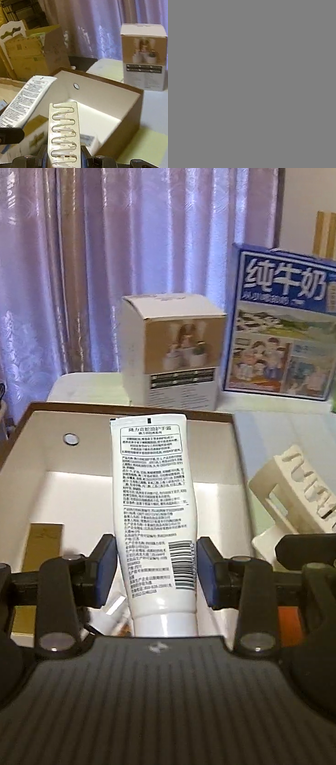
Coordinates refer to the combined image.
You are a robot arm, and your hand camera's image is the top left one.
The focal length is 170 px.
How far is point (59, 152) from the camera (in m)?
0.12
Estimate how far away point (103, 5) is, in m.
1.28
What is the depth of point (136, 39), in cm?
39.5
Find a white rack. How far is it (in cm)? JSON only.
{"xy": [64, 144], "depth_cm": 12.8}
